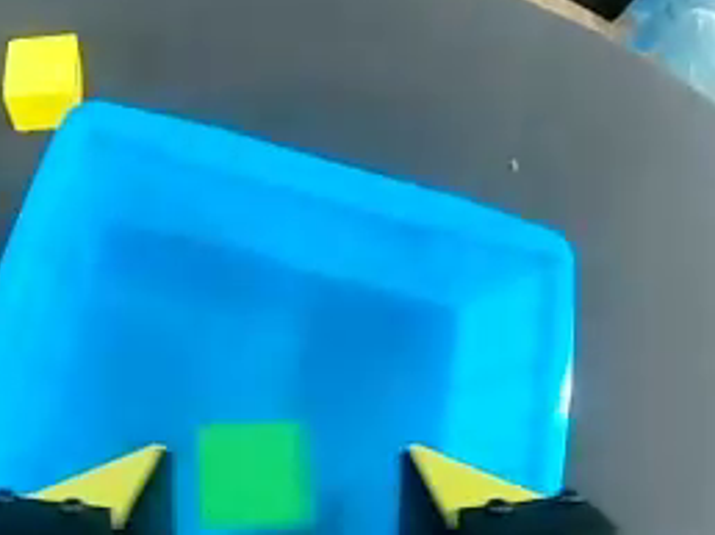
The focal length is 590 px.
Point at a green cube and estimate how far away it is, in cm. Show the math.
Position in the image: (259, 469)
Edge pixels: (200, 474), (309, 474)
Span in the image = 309 - 200 = 109 px
Physical span ≈ 3.4 cm
Depth = focal length * physical span / span in the image = 590 * 3.4 / 109 = 18.4 cm
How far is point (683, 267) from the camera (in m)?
0.285
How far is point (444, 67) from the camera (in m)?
0.292
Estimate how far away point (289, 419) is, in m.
0.209
